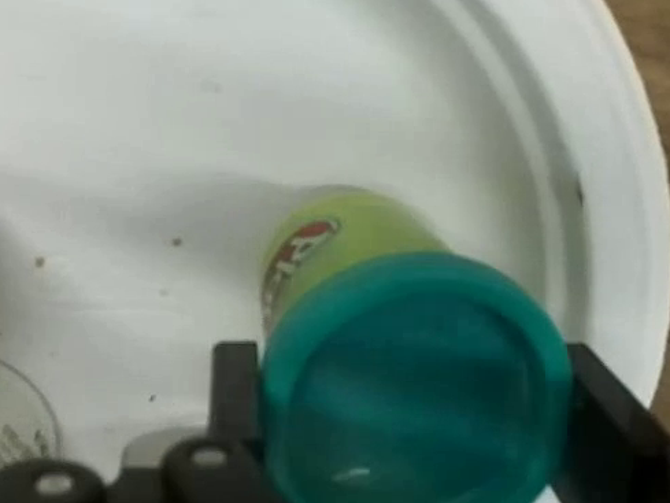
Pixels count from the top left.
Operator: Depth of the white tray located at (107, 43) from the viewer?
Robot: About 0.190 meters.
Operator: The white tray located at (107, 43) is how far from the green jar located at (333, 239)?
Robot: About 0.059 meters.
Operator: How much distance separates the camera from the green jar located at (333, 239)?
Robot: About 0.175 meters.
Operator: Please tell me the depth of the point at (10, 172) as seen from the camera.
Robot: About 0.200 meters.
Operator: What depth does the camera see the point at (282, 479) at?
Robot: About 0.155 meters.
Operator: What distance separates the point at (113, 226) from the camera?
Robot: About 0.206 meters.
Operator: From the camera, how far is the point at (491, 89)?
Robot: About 0.186 meters.
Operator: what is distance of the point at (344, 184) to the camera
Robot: About 0.203 meters.
